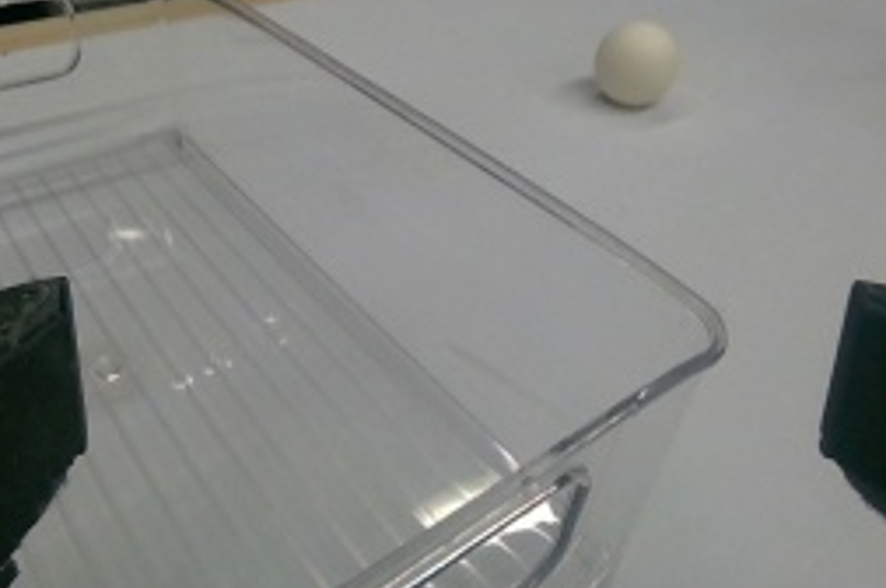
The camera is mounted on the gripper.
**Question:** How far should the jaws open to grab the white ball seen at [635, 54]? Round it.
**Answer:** approx. 4 centimetres

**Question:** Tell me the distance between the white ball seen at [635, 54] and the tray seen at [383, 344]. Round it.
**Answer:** approx. 21 centimetres

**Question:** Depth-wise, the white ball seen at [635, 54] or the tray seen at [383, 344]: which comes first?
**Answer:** the tray

